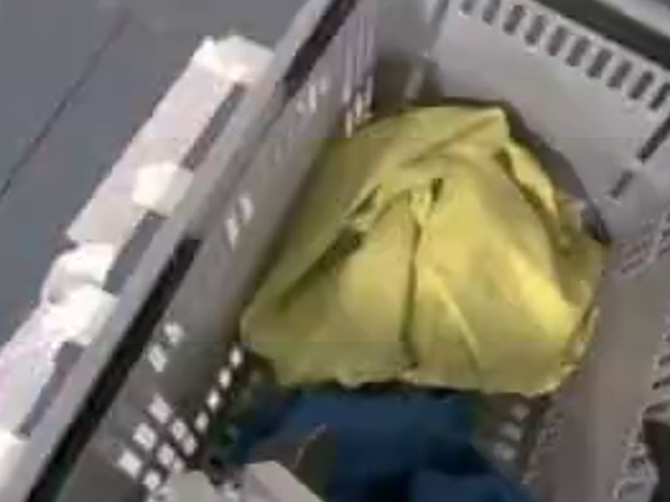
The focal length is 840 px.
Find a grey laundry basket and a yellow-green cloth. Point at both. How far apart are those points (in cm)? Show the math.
Grey laundry basket: pixel (449, 16), depth ≈ 57.8 cm
Yellow-green cloth: pixel (426, 289), depth ≈ 52.2 cm
Difference across the image ≈ 18.5 cm
Depth difference = 57.8 − 52.2 = 5.6 cm
Total distance = √(difference across the image² + depth difference²) = √(18.5² + 5.6²) = 19.3 cm
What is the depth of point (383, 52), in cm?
59.2
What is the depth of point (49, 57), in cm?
63.7
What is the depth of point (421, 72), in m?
0.605
